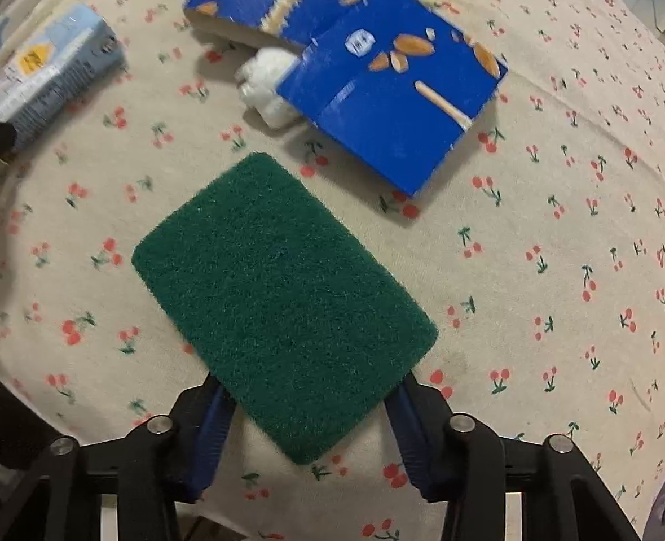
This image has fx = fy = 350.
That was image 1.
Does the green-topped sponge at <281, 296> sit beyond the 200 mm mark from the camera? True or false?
False.
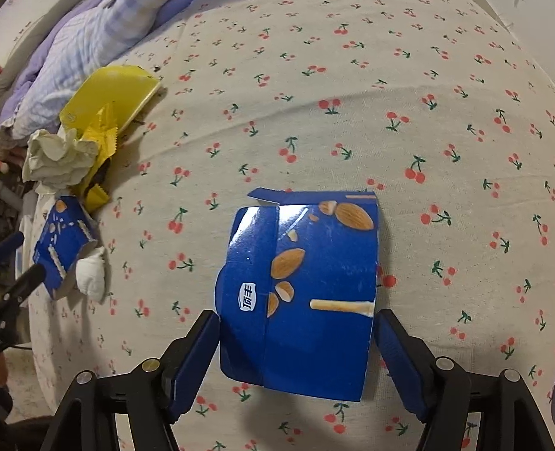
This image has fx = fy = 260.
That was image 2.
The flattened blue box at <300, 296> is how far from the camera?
Approx. 107 mm.
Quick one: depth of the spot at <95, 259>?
Approx. 170 mm.
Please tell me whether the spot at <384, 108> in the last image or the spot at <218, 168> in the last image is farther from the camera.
The spot at <218, 168> in the last image.
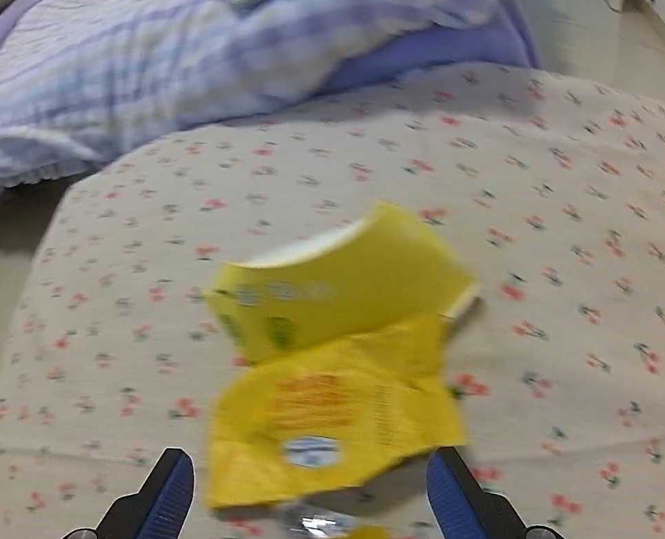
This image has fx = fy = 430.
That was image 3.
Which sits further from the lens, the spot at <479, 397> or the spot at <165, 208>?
The spot at <165, 208>.
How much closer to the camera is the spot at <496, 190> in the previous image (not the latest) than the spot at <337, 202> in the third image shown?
180 mm.
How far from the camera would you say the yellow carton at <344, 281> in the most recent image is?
Approx. 176 mm.
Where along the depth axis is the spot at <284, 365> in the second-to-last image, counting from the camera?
Approx. 101 mm.
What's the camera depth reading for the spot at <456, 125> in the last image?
Approx. 312 mm.
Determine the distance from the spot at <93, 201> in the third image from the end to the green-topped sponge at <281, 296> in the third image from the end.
Approx. 114 mm.
